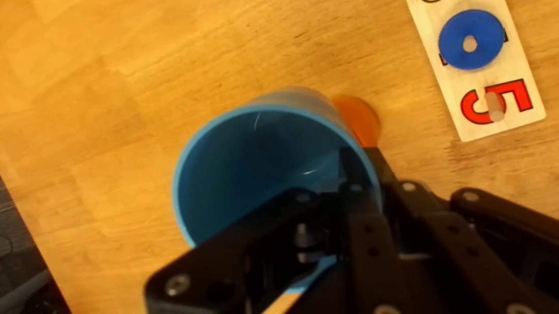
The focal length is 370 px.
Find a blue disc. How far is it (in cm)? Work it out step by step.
Pixel: (474, 22)
Opposite edges: (450, 18), (492, 60)
Apparent span = √((492 − 450)² + (60 − 18)²) = 59 px
True span ≈ 3.7 cm
Depth = focal length × true span / apparent span = 370 × 3.7 / 59 = 23.2 cm
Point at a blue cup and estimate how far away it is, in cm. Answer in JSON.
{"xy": [262, 152], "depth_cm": 21.2}
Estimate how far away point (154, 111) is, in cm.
38.5
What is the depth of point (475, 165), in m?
0.28
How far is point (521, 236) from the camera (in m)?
0.10
